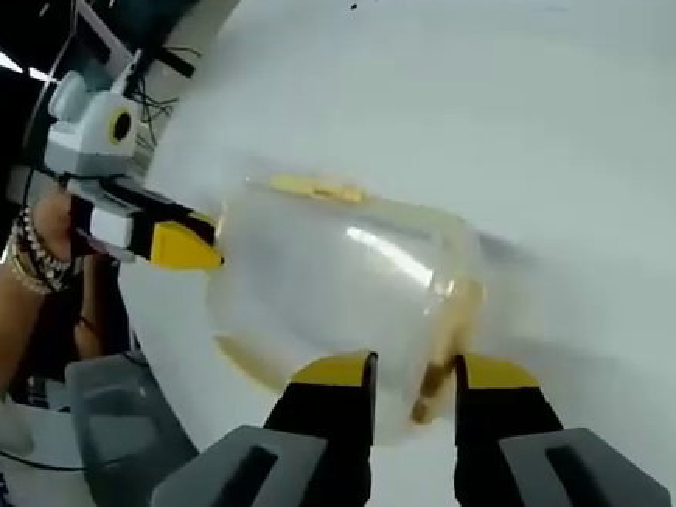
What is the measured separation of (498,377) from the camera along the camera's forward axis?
0.086m

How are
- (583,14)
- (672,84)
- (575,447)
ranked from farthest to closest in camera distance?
(583,14)
(672,84)
(575,447)

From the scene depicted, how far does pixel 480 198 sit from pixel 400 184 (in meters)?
0.062

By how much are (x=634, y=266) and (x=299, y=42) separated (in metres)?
0.430

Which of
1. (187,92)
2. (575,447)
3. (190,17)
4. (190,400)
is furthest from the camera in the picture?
(190,17)

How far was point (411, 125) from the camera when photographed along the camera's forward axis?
23.2 cm

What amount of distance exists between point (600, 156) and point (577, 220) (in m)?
0.044

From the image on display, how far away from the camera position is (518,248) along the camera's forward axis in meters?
0.170

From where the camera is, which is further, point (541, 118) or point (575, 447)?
point (541, 118)

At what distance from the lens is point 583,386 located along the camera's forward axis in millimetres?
133

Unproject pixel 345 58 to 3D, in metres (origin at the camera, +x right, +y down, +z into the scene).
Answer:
(0.000, -0.199, 0.297)

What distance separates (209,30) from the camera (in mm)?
3205

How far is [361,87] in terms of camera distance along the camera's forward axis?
0.894ft

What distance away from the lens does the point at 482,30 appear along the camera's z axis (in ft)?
0.670

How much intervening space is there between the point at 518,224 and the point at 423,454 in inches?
6.37

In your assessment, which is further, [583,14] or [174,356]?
[174,356]

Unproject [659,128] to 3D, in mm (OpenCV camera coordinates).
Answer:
(191, -71, 115)

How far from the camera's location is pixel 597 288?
0.137 meters

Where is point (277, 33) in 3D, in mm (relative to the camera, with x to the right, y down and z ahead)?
(-109, -324, 414)

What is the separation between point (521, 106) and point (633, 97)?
0.082 meters

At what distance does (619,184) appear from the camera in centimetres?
13.4

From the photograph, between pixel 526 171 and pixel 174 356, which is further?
pixel 174 356
